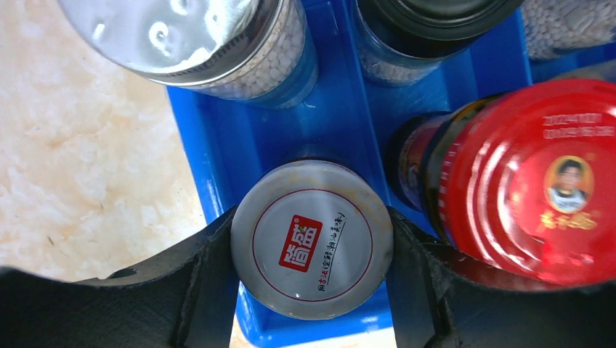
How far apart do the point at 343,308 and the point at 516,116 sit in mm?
83

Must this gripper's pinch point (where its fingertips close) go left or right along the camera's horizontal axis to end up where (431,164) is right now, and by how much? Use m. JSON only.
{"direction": "right", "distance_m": 0.041}

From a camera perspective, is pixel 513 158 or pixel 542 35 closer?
pixel 513 158

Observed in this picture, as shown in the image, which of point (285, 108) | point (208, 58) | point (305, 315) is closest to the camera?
point (208, 58)

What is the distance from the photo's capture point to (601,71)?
0.497 feet

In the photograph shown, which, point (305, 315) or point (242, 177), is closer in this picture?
point (305, 315)

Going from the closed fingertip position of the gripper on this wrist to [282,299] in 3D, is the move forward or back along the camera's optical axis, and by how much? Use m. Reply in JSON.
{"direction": "back", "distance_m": 0.037}

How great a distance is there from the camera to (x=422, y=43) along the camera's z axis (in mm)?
117

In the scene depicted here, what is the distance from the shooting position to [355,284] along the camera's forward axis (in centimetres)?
11.2

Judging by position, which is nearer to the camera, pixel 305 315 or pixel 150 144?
pixel 305 315

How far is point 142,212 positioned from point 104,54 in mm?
198

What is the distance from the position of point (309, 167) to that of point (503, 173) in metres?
0.058

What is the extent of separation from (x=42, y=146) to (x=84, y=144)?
0.117 ft

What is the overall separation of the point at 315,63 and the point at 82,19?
13.2 centimetres

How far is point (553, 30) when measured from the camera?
0.166 meters

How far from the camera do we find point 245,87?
114mm

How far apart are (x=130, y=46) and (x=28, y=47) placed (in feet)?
0.797

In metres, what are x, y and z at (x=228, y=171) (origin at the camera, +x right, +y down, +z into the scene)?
(-0.044, -0.001, 0.165)

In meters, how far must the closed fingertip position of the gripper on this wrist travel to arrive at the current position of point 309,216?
0.039

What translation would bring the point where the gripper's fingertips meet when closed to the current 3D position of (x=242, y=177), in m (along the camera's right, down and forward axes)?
(-0.042, -0.017, 0.037)

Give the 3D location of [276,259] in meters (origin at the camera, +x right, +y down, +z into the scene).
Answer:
(-0.013, 0.030, 0.111)

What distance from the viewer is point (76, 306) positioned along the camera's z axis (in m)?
0.043

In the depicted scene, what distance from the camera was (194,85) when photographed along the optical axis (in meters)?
0.093

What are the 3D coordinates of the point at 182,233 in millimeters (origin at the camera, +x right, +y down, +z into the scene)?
(-103, 47, 248)

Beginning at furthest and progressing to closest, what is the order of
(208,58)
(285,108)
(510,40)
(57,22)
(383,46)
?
(57,22)
(285,108)
(510,40)
(383,46)
(208,58)

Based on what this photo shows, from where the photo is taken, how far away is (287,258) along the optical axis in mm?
111

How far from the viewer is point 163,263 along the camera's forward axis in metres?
0.081
